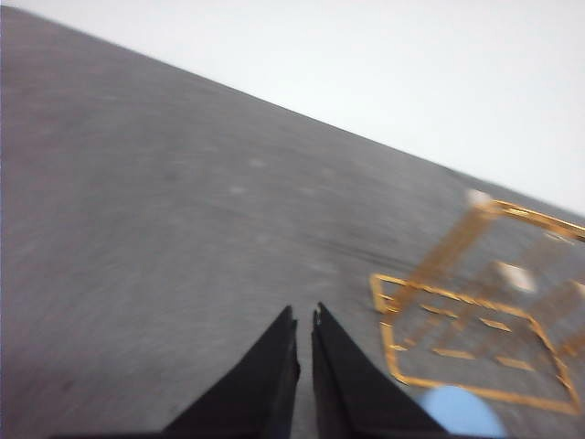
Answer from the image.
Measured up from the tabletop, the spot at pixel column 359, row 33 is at 6.2 inches.
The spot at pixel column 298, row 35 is 4.7 inches above the tabletop.
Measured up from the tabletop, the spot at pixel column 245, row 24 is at 4.2 inches.
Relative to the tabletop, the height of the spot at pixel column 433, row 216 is 0.0 inches.
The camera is 12.2 inches above the tabletop.
